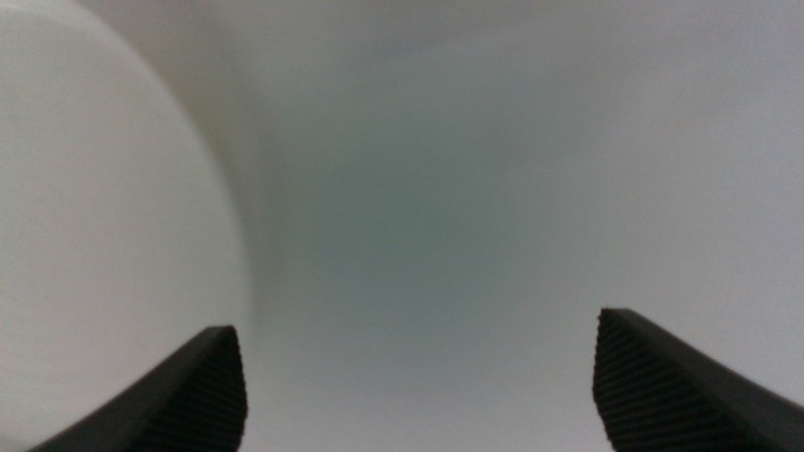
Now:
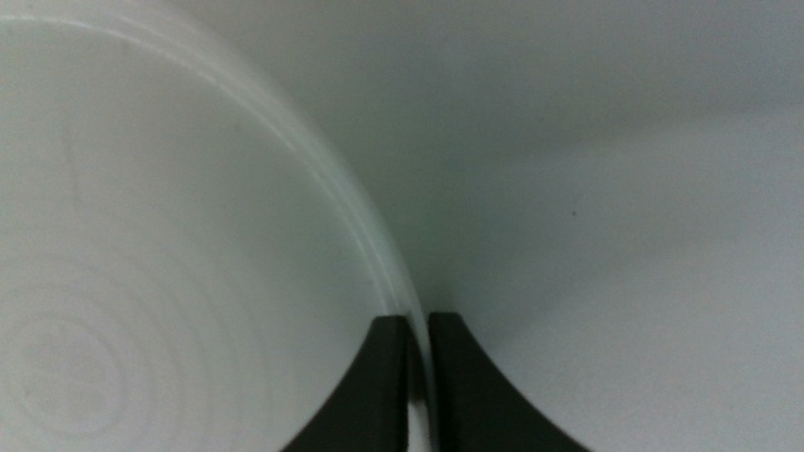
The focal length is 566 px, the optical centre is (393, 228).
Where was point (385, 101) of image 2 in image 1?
[253, 67]
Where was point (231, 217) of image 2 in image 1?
[168, 155]
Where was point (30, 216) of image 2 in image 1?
[42, 168]
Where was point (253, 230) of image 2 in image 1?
[182, 162]
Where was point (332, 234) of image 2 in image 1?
[229, 157]
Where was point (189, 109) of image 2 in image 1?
[135, 86]
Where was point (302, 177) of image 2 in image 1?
[208, 122]
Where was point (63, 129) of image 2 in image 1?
[60, 108]
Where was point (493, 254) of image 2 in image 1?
[332, 160]
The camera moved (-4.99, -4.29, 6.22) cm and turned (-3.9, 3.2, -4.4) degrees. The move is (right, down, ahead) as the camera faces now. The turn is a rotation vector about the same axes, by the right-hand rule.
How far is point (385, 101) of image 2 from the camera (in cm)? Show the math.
Match in image 1: (253, 67)
Lens distortion: small
Without the rotation = (253, 67) rotated by (3.9, -3.2, 4.4) degrees = (230, 10)
Shift in x = 230 - 385 = -155 px
Pixels from centre = 230 - 393 = -163 px
Depth = (focal length * move right - pixels from centre * move ahead) / shift = (566 * (-4.99) - (-163) * 6.22) / (-155) = (-2824.34 - (-1013.86)) / (-155) = -1810.48 / (-155) = 11.7 cm
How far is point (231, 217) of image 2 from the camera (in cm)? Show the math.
Match in image 1: (168, 155)
Lens distortion: small
Without the rotation = (168, 155) rotated by (3.9, -3.2, 4.4) degrees = (136, 94)
Shift in y = 94 - 217 = -123 px
Pixels from centre = 94 - 228 = -134 px
Depth = (focal length * move down - pixels from centre * move ahead) / shift = (566 * (-4.29) - (-134) * 6.22) / (-123) = (-2428.14 - (-833.48)) / (-123) = -1594.66 / (-123) = 13.0 cm
